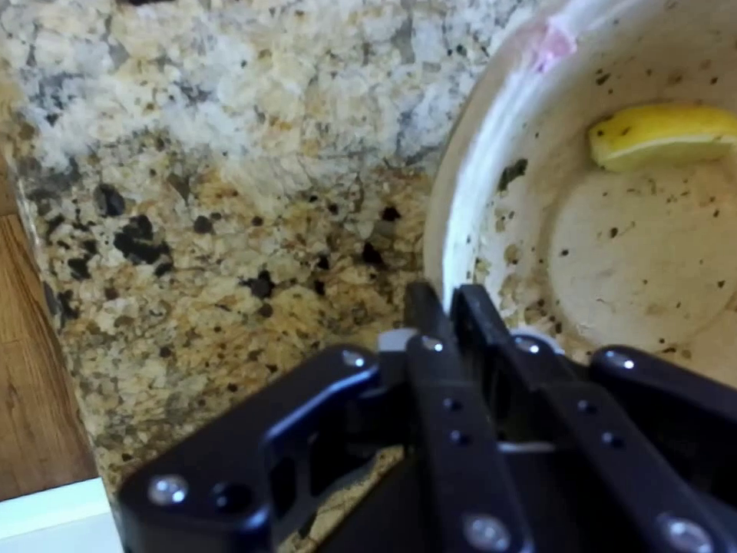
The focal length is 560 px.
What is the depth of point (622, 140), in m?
0.196
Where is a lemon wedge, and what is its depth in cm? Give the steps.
Position in the image: (670, 138)
Endpoints: (666, 102), (675, 162)
Size in pixels = √((675 − 666)² + (162 − 102)²) = 61 px
Real size ≈ 2.2 cm
Distance from the camera = focal length × real size ÷ size in pixels = 560 × 2.2 ÷ 61 = 20.2 cm
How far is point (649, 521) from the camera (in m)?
0.071
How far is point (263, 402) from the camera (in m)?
0.105
